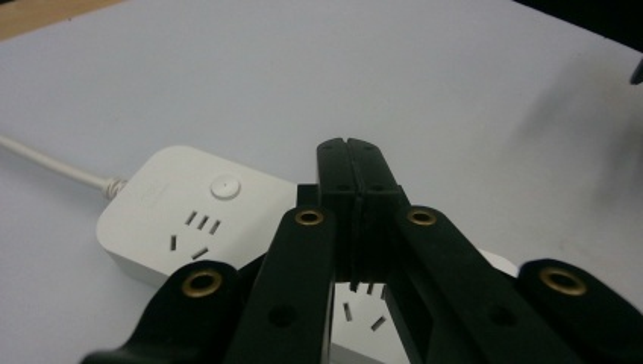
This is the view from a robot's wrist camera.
The round button appears at a camera distance of 0.17 m.
